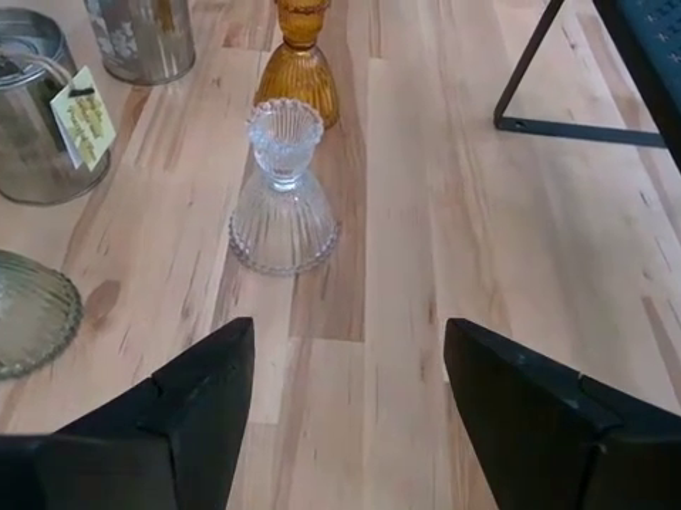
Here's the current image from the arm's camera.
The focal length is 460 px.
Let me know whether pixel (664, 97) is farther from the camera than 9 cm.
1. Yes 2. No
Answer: 1
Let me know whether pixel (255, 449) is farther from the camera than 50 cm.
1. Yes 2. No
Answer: 2
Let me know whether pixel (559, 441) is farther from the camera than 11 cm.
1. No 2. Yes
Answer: 1
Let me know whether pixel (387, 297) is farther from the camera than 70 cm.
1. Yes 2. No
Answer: 2
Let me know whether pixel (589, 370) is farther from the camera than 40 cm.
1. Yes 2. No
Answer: 2
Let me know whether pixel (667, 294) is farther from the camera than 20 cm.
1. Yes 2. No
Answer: 1
